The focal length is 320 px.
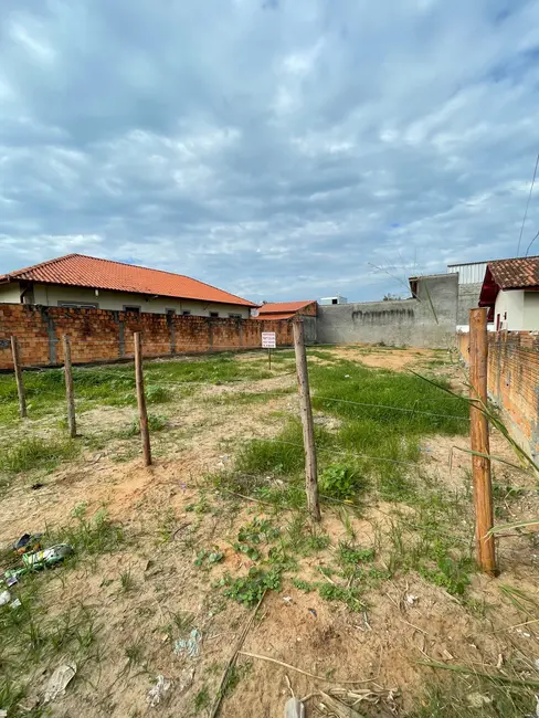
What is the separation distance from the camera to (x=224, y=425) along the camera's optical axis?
498cm

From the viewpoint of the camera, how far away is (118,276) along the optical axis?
1669 centimetres

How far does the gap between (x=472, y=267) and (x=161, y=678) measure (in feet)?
86.7

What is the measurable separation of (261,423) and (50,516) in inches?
115

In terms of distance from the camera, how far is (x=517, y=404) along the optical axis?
3984 mm

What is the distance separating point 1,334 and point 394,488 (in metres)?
11.1

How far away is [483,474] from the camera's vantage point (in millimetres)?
1877

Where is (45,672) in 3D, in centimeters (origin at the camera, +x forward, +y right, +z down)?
(148, -104, 146)

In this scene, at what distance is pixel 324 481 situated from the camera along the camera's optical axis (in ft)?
9.62

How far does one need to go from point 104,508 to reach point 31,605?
96 centimetres

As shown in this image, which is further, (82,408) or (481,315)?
(82,408)

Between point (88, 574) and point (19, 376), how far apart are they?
194 inches

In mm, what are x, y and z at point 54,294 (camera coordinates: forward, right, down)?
(12812, -8681, -2611)

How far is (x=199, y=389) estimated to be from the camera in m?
7.81

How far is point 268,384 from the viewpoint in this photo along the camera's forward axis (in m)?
8.38

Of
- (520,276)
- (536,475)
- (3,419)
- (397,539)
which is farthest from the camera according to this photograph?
(520,276)

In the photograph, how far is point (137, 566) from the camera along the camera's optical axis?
2.13 m

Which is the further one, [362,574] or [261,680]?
[362,574]

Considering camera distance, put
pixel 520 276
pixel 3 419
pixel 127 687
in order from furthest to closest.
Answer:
pixel 520 276 → pixel 3 419 → pixel 127 687

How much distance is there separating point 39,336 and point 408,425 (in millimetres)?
10880

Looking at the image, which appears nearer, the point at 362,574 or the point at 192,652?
the point at 192,652

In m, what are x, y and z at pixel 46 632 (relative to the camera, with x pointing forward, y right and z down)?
(1.67, -1.17, 1.44)

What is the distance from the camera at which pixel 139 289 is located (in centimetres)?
1581
